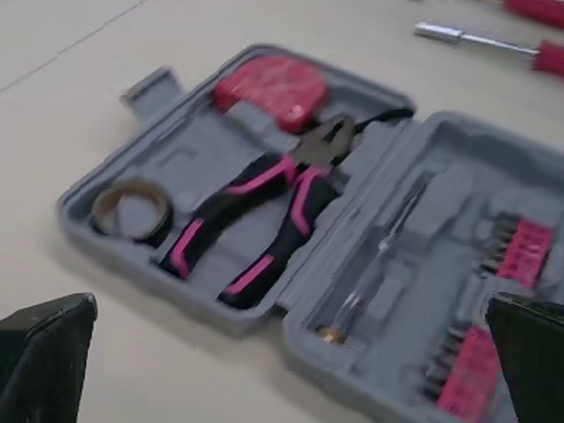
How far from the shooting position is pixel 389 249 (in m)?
0.277

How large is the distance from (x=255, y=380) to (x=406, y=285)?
0.086 meters

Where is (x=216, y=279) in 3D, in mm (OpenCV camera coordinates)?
(-30, 32, 262)

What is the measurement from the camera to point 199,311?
24.1 cm

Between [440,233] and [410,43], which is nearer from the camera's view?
[440,233]

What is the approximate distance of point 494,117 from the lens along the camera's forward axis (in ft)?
1.262

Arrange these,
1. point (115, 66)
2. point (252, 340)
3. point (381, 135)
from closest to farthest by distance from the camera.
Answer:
point (252, 340) < point (381, 135) < point (115, 66)

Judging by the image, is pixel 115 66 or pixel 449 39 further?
pixel 449 39

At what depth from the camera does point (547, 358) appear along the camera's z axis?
0.084m

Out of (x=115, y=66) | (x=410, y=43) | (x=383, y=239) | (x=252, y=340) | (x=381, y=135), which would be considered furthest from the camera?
(x=410, y=43)

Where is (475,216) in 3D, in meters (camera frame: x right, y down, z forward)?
(0.100, 0.003, 0.302)

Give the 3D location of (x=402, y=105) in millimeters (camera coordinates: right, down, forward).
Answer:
(71, -62, 351)

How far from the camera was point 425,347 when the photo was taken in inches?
9.71

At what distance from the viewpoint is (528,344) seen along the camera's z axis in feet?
0.293

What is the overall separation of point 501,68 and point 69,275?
33.6 centimetres

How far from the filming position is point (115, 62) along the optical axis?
39.6 cm

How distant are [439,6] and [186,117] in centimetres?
26.9

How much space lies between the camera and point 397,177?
11.81 inches

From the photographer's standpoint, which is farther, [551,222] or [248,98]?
[248,98]

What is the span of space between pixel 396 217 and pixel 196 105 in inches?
5.38

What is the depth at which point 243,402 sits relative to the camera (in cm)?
22.6

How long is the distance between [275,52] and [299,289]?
194 mm

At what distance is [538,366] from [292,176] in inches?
8.77
